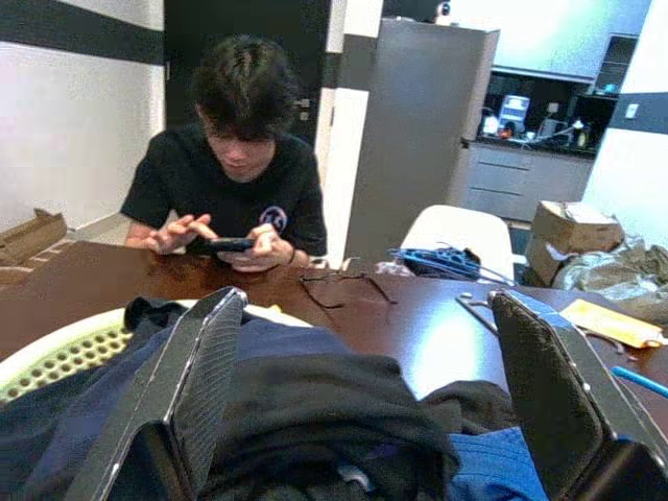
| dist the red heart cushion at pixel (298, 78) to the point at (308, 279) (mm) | not in frame |
